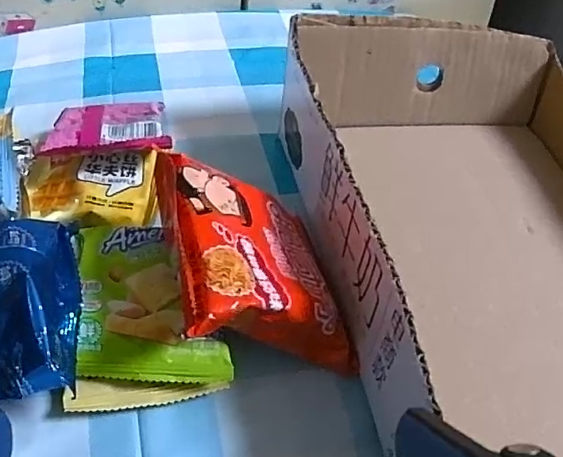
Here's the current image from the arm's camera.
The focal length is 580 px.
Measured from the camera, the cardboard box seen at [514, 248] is 314 mm away.
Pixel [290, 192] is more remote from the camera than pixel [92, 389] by 114 mm.
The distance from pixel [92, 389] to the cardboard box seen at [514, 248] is 232 mm.
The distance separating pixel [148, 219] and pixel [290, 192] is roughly 86 mm.
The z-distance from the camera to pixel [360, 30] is 329 mm.
